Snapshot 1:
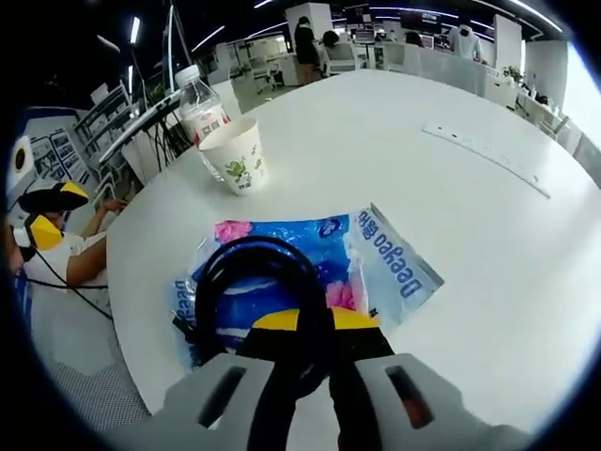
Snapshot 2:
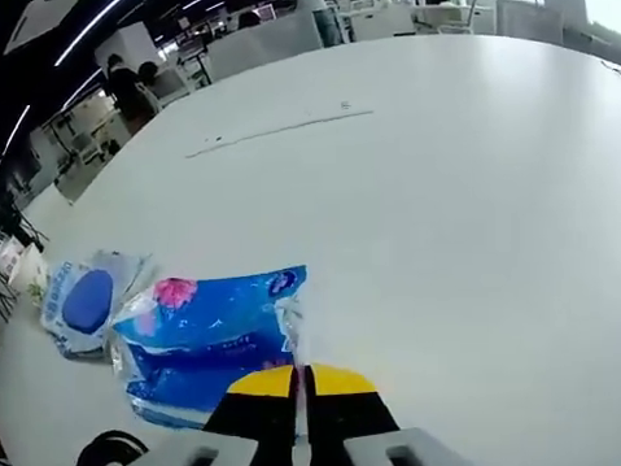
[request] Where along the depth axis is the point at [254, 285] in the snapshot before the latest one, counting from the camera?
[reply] That's 124 mm.
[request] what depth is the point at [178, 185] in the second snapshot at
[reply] Looks like 336 mm.
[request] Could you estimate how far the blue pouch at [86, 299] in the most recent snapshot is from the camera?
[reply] Roughly 217 mm.
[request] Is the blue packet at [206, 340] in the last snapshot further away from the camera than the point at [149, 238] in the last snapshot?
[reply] no
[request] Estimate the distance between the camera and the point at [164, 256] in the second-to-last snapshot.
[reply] It's about 205 mm away.
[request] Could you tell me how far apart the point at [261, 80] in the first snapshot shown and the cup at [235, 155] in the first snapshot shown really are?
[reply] Around 4662 mm, point to point.
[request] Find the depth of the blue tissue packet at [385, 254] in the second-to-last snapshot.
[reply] Estimated at 141 mm.
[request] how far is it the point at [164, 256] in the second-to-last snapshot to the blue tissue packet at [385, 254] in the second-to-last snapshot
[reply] 255 mm or so.
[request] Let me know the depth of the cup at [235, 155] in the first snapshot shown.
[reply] Somewhere near 192 mm.
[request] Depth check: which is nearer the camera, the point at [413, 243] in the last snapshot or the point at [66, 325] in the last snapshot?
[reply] The point at [413, 243] in the last snapshot sits closer.
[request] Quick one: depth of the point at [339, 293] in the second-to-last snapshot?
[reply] Around 128 mm.
